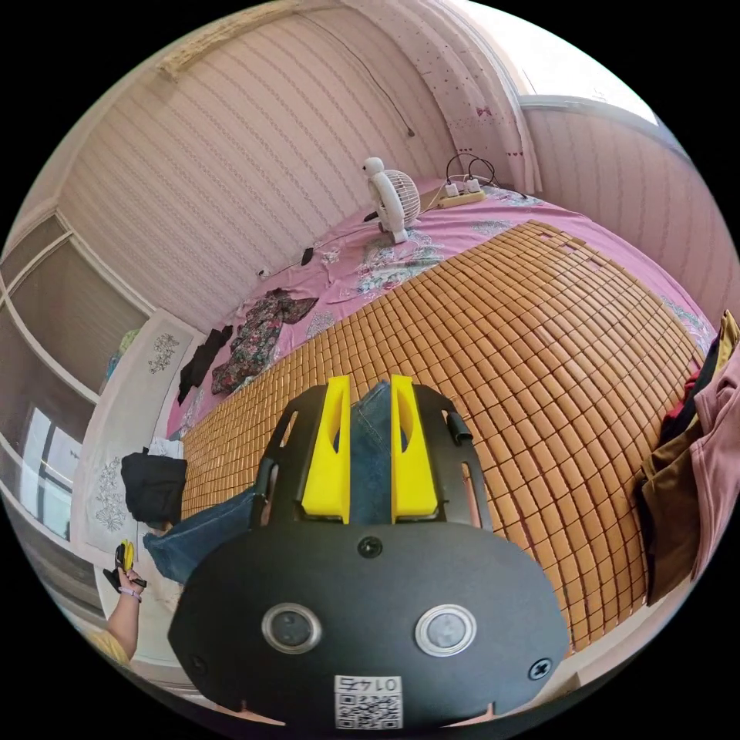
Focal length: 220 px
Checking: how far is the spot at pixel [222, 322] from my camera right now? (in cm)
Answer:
140.3
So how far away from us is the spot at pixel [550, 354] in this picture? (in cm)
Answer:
26.2
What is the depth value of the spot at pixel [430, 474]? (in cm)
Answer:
6.7
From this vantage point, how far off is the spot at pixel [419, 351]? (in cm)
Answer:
39.4
